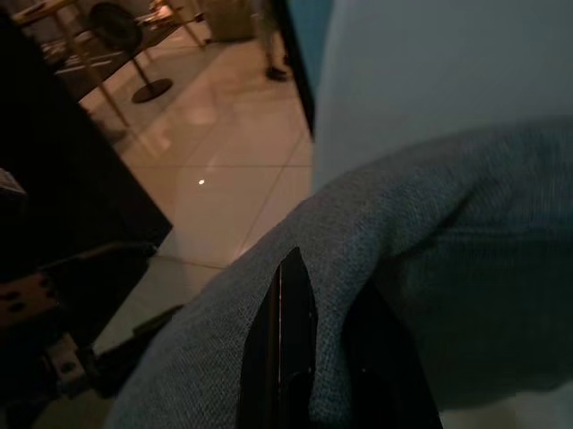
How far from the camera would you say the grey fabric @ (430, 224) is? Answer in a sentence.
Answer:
The distance between the lens and the grey fabric @ (430, 224) is 9.8 cm.
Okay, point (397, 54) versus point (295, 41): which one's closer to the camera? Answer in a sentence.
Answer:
Between point (397, 54) and point (295, 41), the lens is nearest to point (397, 54).
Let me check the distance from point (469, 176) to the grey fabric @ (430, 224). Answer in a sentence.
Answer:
The distance of point (469, 176) from the grey fabric @ (430, 224) is about 2.2 cm.
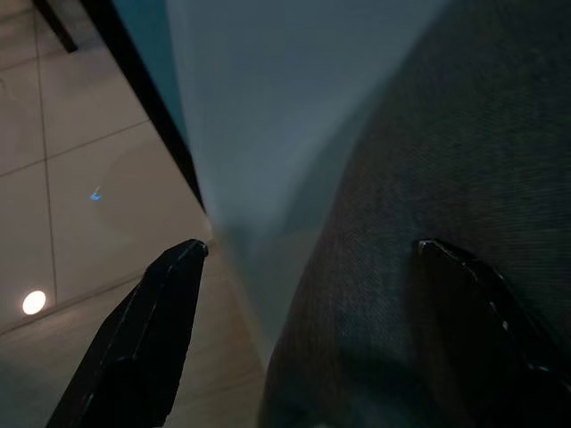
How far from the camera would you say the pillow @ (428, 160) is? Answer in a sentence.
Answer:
The distance between the lens and the pillow @ (428, 160) is 11.1 cm.
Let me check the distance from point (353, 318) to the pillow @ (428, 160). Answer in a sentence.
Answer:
The distance of point (353, 318) from the pillow @ (428, 160) is about 5.5 cm.
